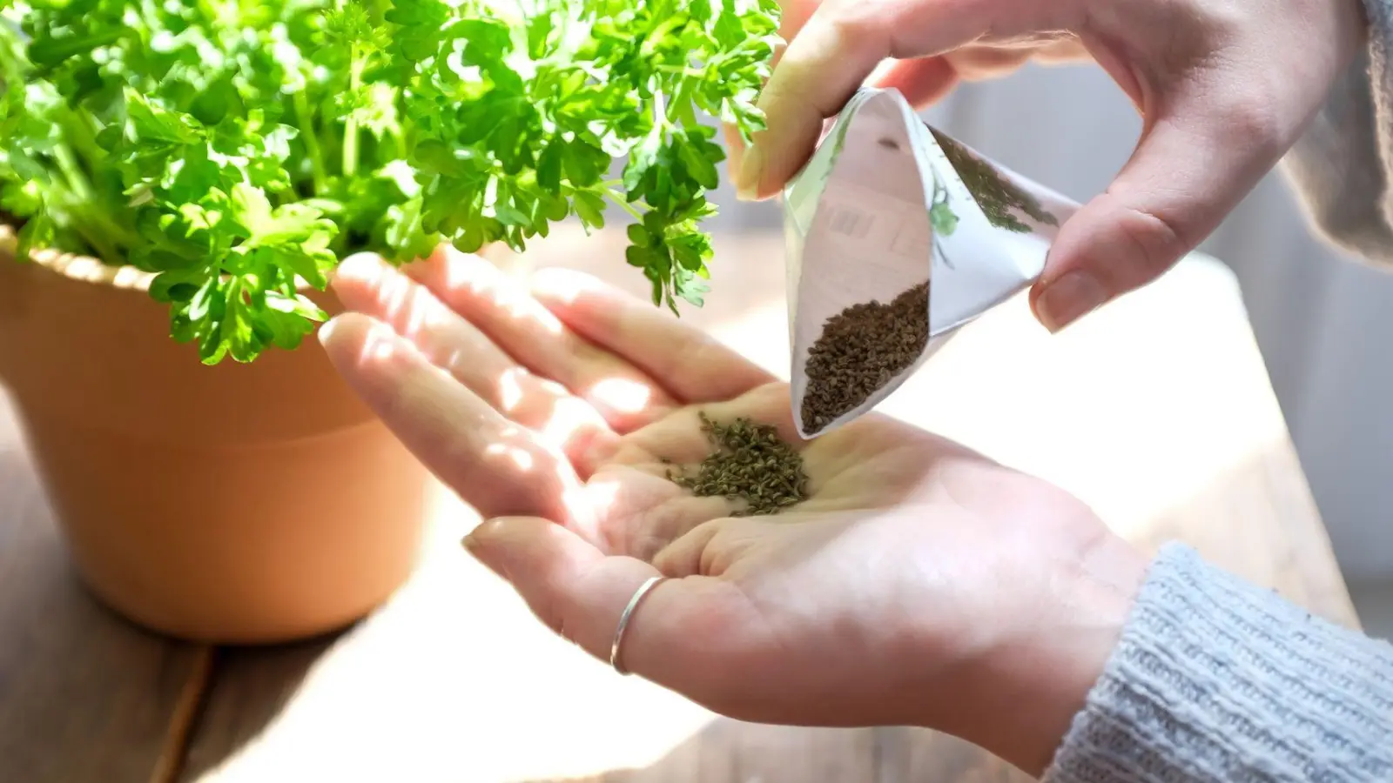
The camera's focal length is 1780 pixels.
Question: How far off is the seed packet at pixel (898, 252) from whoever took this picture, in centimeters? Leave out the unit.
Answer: 39.2

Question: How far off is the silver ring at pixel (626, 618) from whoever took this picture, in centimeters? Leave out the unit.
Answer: 34.3

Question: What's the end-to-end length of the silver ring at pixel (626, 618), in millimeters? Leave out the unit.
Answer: 19

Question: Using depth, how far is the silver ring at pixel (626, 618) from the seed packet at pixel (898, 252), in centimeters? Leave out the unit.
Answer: 10.6

